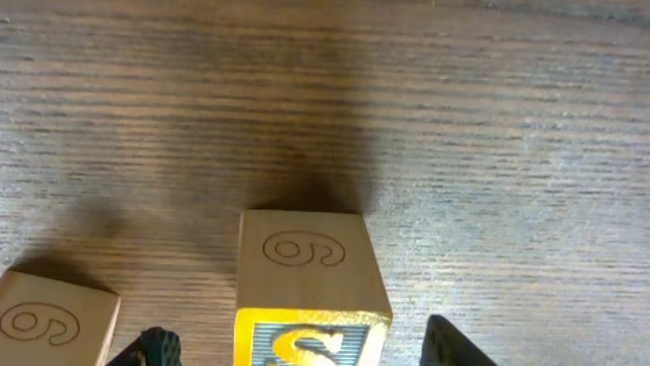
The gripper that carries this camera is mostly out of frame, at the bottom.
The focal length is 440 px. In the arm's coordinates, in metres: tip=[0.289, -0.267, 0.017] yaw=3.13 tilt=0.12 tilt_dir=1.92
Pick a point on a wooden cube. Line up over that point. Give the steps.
Wooden cube: pixel (313, 304)
Going straight down, the gripper lands at: (280, 350)
Offset right in the image ≈ 0.007 m
Offset up in the image ≈ 0.013 m
Image right, in the arm's axes = (cos(yaw), sin(yaw)) = (cos(3.13), sin(3.13)) = (-1.000, 0.012)
Image up, in the arm's axes = (-sin(yaw), cos(yaw)) = (-0.012, -1.000)
Move = offset right * image right + offset up * image up = 0.007 * (-1.000, 0.012) + 0.013 * (-0.012, -1.000) = (-0.007, -0.013) m
Goal = tip + move = (0.289, -0.267) + (-0.007, -0.013) = (0.282, -0.280) m
Distance to move = sqrt((-0.007)^2 + (-0.013)^2) = 0.015 m
Lined up to begin with (within 0.02 m)? 0.015 < 0.02, so yes
